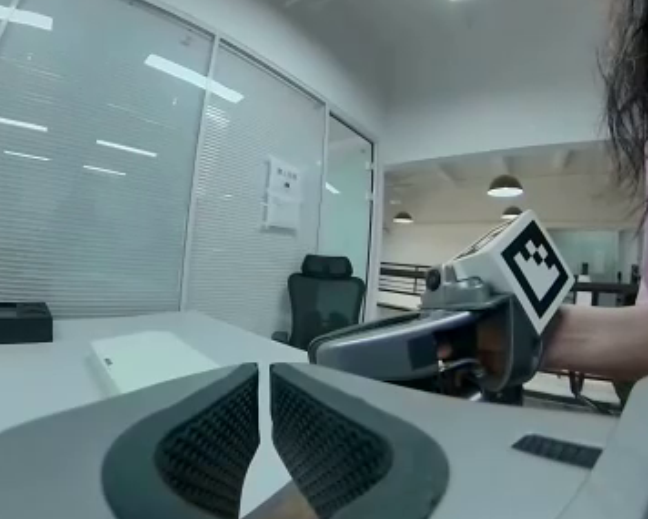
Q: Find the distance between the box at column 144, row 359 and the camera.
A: Approximately 530 mm.
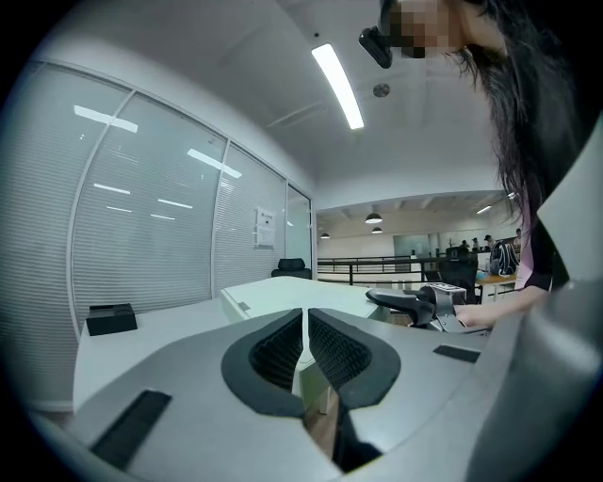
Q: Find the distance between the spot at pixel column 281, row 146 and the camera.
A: Approximately 2048 mm.
